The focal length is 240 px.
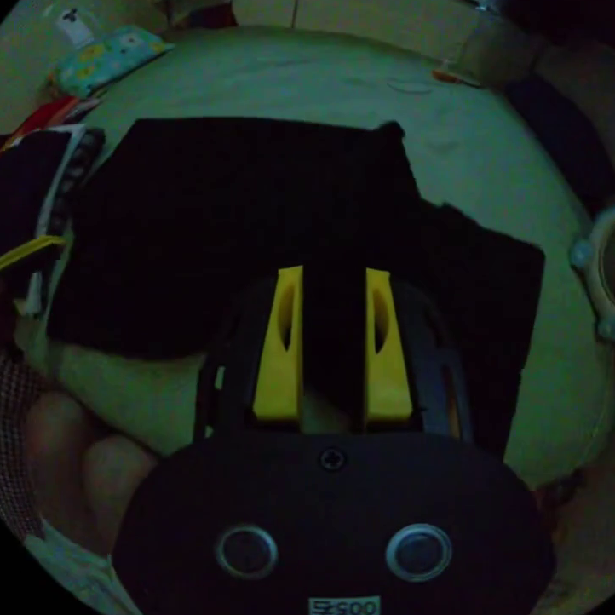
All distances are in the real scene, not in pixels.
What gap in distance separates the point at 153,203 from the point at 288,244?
28.5 centimetres

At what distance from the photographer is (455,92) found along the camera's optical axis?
61.9cm

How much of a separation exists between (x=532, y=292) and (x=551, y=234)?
0.922ft

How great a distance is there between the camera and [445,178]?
422 millimetres

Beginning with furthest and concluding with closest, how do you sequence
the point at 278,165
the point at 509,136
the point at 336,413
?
the point at 509,136, the point at 278,165, the point at 336,413

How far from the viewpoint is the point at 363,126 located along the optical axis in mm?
470

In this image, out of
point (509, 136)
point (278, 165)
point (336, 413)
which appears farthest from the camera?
point (509, 136)

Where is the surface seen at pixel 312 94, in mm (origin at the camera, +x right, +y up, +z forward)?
(-9, 613, 521)

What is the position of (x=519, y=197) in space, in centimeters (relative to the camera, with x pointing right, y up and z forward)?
(55.1, 27.9, 42.0)

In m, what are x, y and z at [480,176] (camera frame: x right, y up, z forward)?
(0.428, 0.321, 0.433)

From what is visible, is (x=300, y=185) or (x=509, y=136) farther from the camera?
(x=509, y=136)

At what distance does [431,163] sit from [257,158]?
38.9 cm

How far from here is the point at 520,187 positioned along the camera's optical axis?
433 mm

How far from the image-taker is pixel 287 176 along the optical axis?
381 mm

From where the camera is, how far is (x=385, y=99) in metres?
0.535

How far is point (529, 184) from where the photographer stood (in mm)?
441

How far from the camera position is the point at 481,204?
402 mm

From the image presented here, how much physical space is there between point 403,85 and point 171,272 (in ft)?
3.191

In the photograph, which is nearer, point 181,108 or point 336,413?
point 336,413

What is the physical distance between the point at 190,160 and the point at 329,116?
0.356 meters

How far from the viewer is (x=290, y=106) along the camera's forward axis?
1.603 feet

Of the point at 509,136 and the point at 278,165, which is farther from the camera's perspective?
the point at 509,136

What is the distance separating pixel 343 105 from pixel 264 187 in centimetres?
40.9
